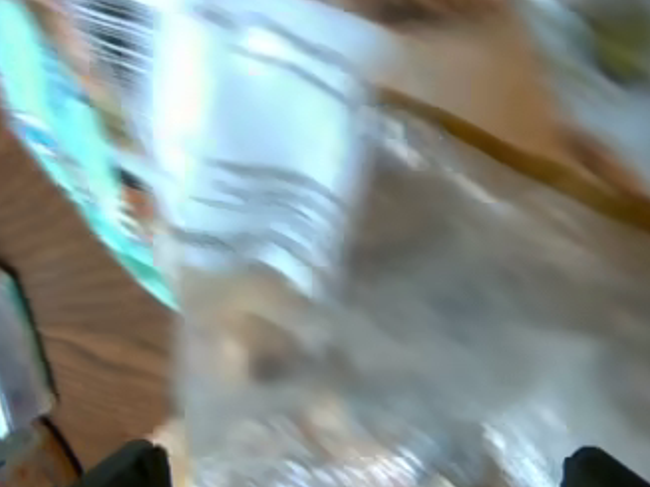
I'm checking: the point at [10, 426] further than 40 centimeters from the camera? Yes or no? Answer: No
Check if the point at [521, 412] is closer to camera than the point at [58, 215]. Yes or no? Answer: Yes
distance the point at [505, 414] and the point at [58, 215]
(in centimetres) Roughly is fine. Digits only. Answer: 17
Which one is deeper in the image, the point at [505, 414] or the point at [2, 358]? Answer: point at [2, 358]
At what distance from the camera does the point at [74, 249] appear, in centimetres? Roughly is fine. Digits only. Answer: 23
